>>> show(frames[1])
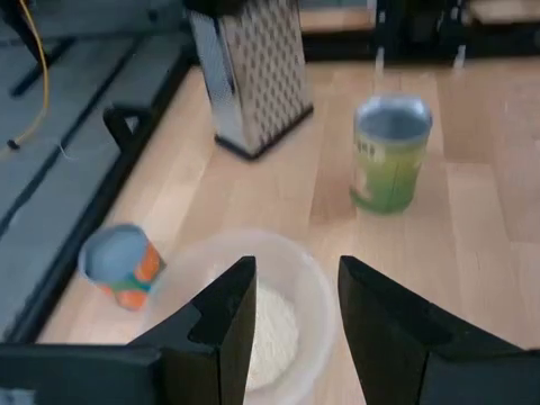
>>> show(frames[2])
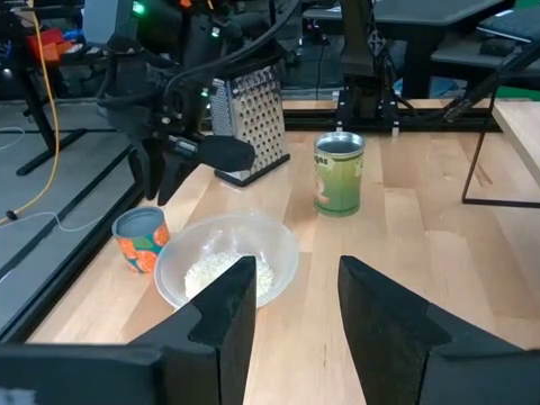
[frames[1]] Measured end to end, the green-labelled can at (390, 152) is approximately 0.114 m.
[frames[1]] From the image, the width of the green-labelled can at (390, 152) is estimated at 0.057 m.
